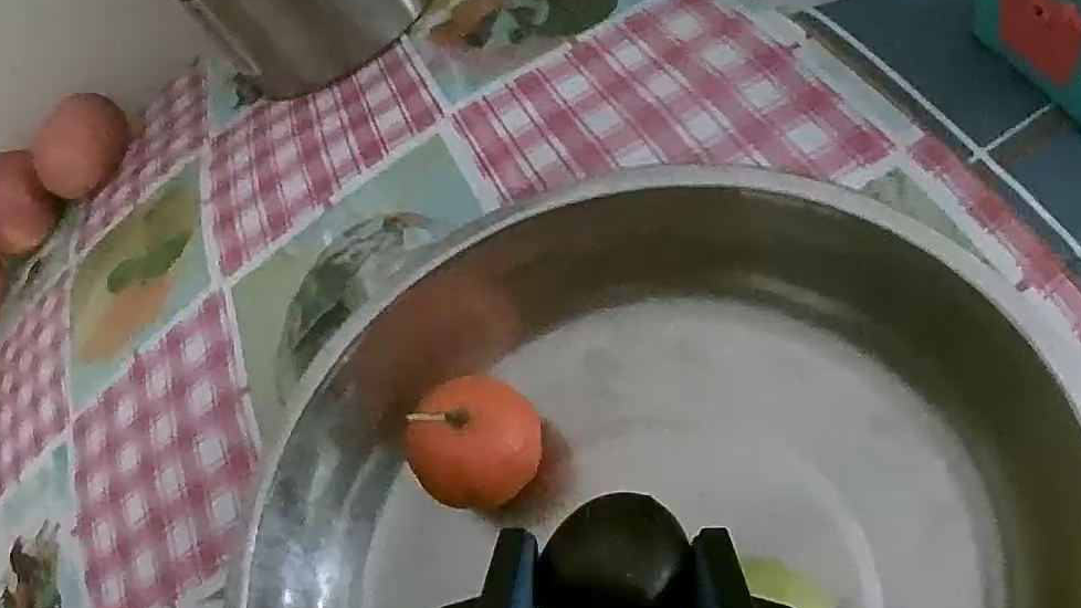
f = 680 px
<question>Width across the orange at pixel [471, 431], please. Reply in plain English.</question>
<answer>Looks like 3.6 centimetres.</answer>
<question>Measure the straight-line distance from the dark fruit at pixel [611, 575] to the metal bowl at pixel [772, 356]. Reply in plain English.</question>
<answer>My estimate is 9.2 centimetres.</answer>
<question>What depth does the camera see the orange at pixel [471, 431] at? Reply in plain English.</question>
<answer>Close to 16.9 centimetres.</answer>
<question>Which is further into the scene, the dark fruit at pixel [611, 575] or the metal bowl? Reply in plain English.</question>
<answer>The metal bowl, it's more distant.</answer>
